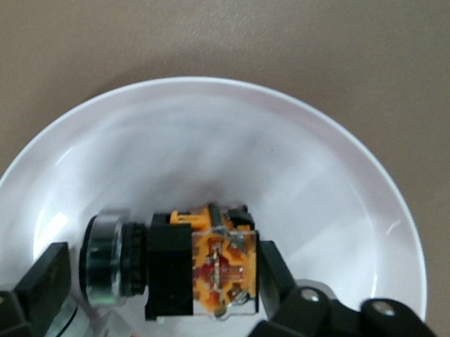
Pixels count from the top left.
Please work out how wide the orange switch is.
around 3.9 centimeters

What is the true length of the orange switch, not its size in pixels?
around 6.8 centimeters

